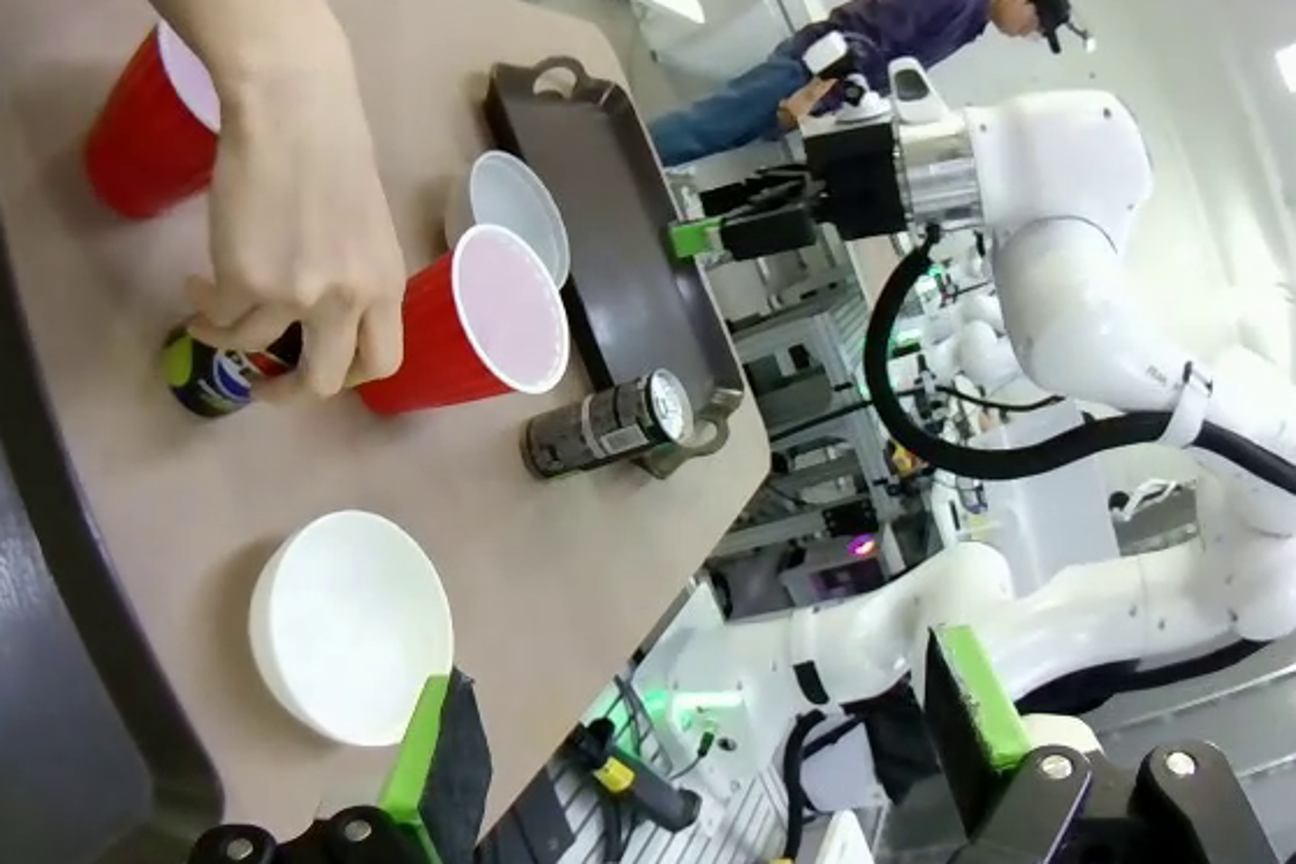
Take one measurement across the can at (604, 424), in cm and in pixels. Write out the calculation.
Real size ≈ 4.7 cm
Edge pixels: (594, 395), (617, 458)
Size in the image = √((617 - 594)² + (458 - 395)²) = 67 px
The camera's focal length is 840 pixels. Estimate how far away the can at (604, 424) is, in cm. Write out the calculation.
Depth = focal length · real size / size in the image = 840 · 4.7 / 67 = 58.9 cm
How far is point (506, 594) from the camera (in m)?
0.547
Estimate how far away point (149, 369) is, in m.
0.369
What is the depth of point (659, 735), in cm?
83.5
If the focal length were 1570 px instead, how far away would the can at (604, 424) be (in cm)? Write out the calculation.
Depth = focal length · real size / size in the image = 1570 · 4.7 / 67 = 110.1 cm
